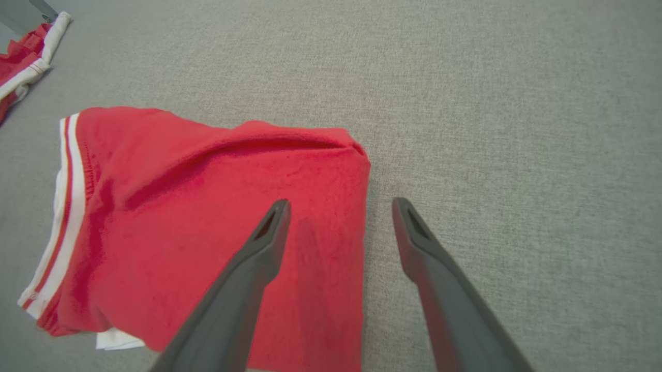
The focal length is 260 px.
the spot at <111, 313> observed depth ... 6 in.
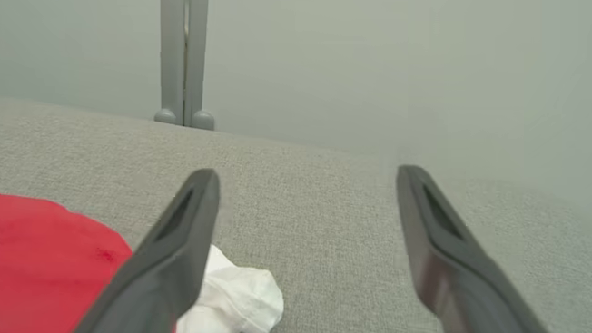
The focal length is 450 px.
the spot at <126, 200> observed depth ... 13 in.
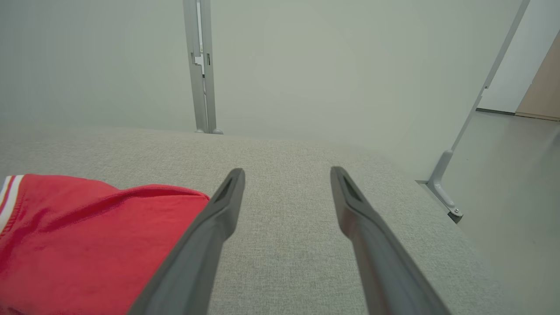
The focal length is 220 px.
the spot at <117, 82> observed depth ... 29 in.
